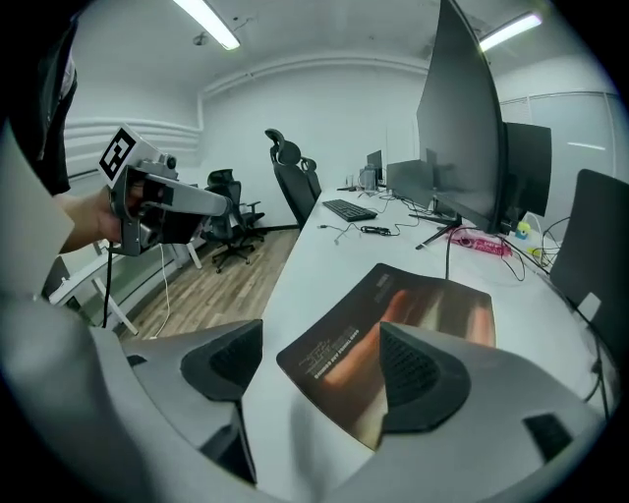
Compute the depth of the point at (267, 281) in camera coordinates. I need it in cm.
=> Around 150.5 cm.
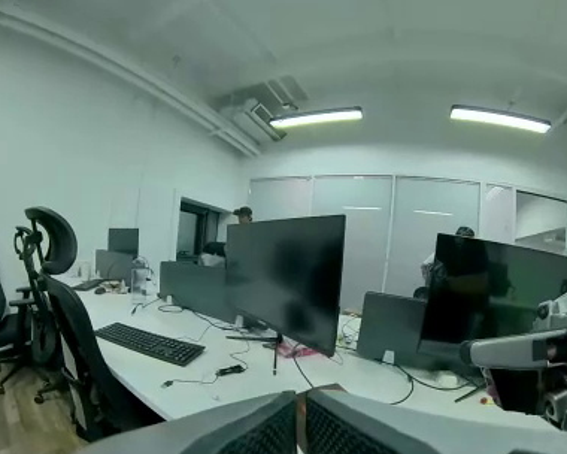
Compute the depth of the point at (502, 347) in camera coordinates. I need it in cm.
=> Around 13.4 cm.
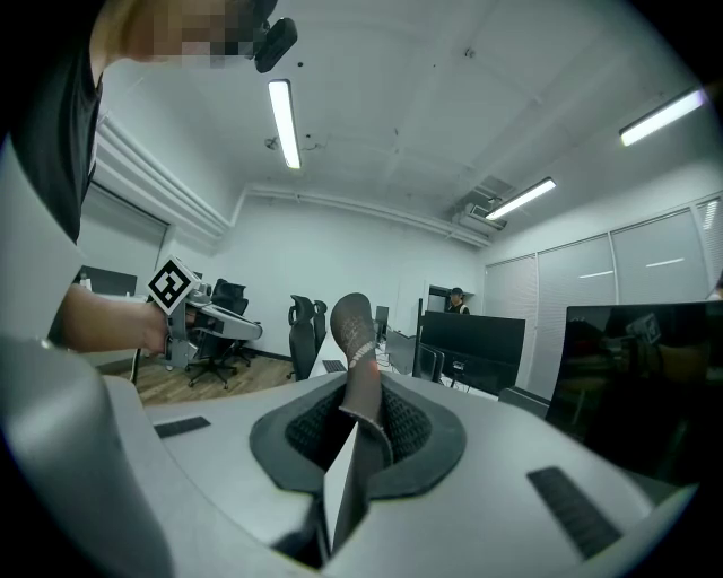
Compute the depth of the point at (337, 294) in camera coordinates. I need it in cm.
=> Around 284.7 cm.
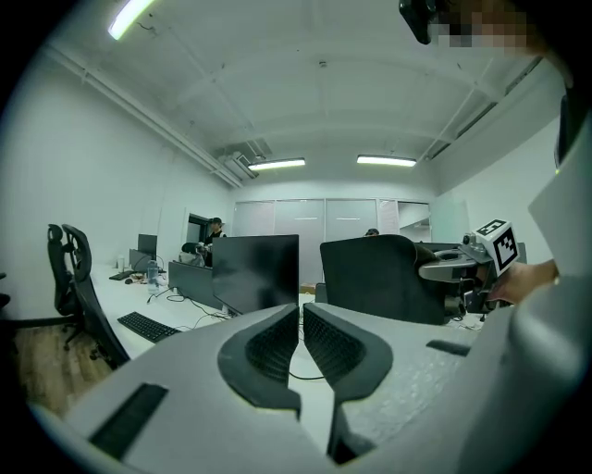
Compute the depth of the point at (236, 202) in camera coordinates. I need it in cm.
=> Around 357.0 cm.
